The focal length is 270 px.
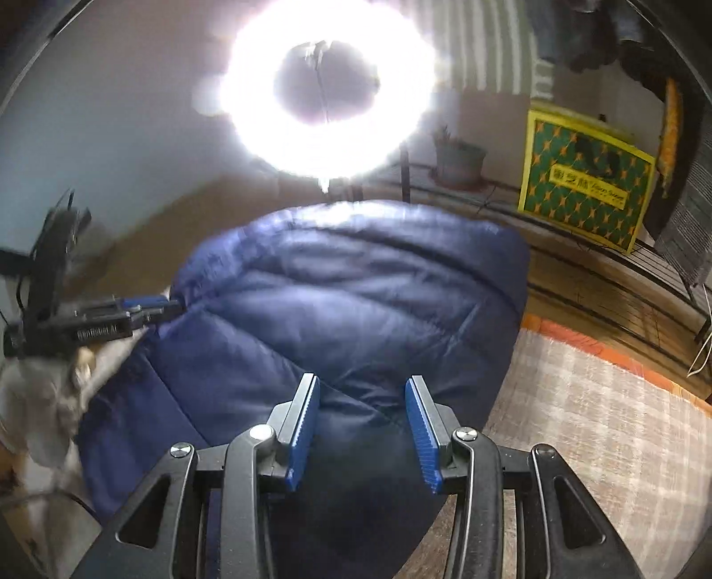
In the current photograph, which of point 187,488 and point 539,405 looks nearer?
point 187,488

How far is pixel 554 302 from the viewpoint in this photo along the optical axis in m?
0.69

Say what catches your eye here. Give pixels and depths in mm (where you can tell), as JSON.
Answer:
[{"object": "potted plant", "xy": [459, 163], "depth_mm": 647}, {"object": "yellow-green patterned box", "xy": [583, 183]}, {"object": "ring light", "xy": [329, 103]}]

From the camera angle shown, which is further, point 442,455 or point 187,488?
point 442,455

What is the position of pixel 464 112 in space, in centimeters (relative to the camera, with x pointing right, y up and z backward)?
(29.4, 54.5, -56.9)

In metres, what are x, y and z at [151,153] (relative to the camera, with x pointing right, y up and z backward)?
(-1.712, 1.290, -1.507)

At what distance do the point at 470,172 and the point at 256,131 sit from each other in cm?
60.7

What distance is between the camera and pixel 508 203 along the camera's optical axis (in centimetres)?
61.9

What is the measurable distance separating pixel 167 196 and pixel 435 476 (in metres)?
2.69

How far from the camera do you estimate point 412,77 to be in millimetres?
234

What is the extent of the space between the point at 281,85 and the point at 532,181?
56.2 centimetres

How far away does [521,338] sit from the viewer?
20.6 cm

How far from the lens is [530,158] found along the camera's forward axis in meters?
0.46

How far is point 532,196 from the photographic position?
51.4 centimetres

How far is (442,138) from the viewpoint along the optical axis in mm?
655

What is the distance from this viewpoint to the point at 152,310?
6.17 inches

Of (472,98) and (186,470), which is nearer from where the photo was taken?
(186,470)

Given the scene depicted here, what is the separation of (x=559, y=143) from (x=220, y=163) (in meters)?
2.33
